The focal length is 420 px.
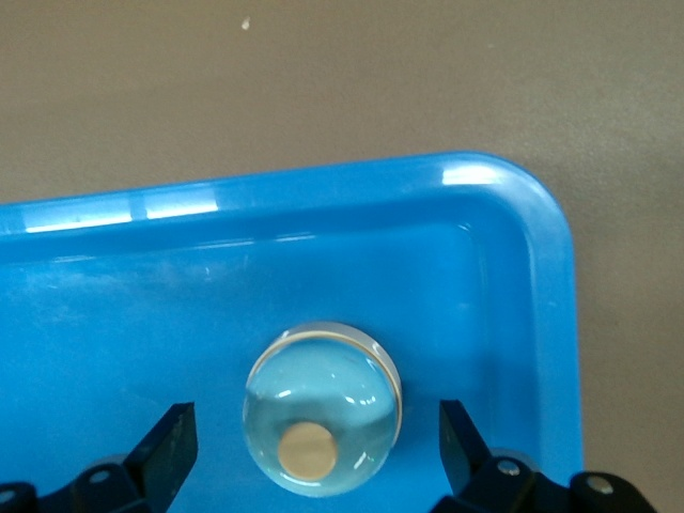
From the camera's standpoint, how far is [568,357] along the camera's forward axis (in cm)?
13.6

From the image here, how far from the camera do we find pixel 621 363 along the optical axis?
0.540ft

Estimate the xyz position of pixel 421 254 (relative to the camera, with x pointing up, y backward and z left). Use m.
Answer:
(0.001, -0.167, -0.031)

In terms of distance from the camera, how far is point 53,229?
0.151 m

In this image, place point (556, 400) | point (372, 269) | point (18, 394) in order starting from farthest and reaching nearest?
point (18, 394) > point (372, 269) > point (556, 400)

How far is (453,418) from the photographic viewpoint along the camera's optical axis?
0.132 m

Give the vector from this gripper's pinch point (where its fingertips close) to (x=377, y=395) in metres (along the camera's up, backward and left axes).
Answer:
(0.011, 0.017, -0.023)

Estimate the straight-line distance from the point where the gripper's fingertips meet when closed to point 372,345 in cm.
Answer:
3.3

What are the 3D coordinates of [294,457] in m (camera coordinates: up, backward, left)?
(-0.066, -0.136, 0.016)

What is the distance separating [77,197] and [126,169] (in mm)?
36

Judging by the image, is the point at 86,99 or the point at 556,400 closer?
the point at 556,400

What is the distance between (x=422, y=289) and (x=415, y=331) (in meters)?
0.018

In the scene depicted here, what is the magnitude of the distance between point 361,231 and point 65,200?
0.110m

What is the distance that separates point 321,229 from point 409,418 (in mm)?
88

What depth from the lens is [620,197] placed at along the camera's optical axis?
6.23 inches

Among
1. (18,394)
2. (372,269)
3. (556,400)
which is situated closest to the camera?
(556,400)

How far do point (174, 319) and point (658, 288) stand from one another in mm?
200

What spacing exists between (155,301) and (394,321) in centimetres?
10.5

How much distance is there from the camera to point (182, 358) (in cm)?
18.4

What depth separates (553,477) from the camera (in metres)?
0.141

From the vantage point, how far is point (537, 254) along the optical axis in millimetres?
133

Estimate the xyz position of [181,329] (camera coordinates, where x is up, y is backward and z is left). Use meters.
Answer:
(-0.032, -0.182, 0.072)

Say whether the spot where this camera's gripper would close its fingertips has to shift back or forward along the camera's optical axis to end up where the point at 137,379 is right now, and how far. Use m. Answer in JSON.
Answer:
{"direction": "forward", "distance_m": 0.024}

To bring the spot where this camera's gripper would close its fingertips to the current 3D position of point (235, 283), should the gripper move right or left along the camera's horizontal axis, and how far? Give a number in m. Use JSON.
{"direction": "left", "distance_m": 0.036}

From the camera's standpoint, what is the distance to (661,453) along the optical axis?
6.55 inches

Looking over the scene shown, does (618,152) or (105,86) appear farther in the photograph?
(105,86)

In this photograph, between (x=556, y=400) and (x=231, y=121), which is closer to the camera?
(x=556, y=400)
